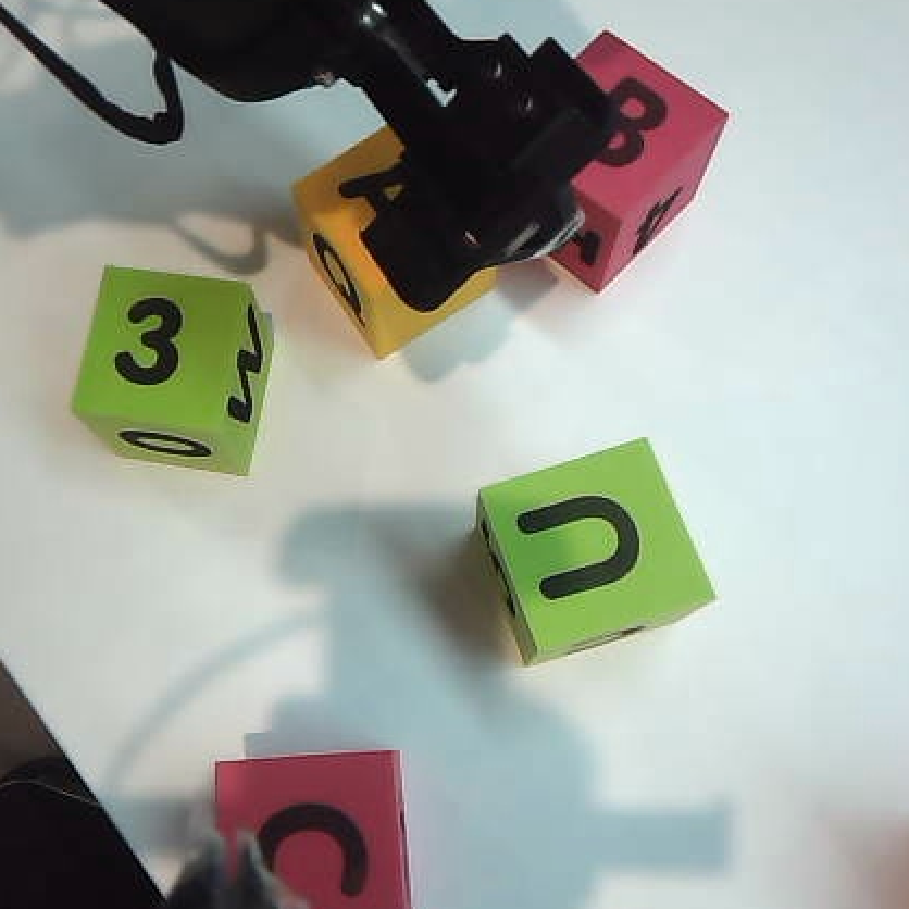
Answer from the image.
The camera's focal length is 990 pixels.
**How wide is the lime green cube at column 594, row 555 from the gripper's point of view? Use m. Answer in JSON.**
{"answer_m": 0.054}

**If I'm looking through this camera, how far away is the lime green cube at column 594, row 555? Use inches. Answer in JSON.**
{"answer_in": 11.1}

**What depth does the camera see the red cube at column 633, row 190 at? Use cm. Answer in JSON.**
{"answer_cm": 31.0}

